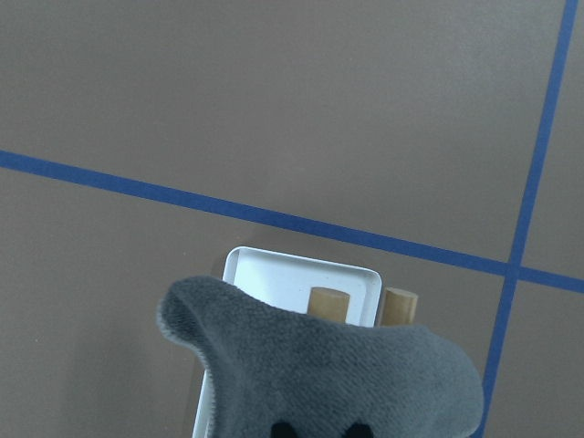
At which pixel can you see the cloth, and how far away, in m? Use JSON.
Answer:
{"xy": [338, 375], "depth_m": 0.129}

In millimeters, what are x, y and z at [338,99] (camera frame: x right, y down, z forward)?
(31, -83, 287)

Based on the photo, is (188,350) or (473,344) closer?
(188,350)

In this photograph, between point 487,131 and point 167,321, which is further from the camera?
point 487,131

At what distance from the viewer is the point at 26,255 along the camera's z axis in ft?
0.86

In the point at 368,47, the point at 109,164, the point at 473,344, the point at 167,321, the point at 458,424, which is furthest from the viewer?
the point at 473,344

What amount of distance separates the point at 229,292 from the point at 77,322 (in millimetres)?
153

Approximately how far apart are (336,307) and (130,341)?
0.577 ft

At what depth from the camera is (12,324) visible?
0.861 feet

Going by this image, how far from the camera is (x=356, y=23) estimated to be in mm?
286

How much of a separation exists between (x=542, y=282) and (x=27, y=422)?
366mm

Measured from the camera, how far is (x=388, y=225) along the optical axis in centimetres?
29.6

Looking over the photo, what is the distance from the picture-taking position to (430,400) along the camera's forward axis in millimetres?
145

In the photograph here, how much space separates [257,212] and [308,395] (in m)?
0.17

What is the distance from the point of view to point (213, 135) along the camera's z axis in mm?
276

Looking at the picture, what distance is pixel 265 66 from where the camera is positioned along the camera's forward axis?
279mm

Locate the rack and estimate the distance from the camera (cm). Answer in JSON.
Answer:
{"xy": [284, 278], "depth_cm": 28.4}

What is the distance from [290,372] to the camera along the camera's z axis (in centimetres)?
13.3

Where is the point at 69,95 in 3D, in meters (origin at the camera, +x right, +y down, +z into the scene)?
(-0.137, -0.078, 0.262)
